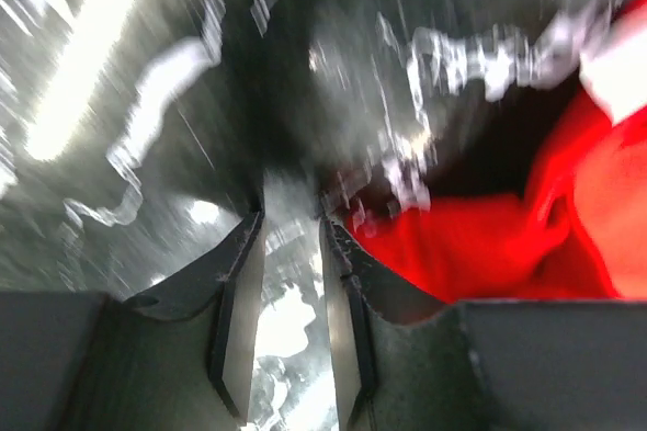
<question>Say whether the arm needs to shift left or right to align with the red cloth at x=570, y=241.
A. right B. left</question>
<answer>A</answer>
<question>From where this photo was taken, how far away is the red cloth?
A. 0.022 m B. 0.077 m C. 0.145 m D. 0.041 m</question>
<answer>C</answer>
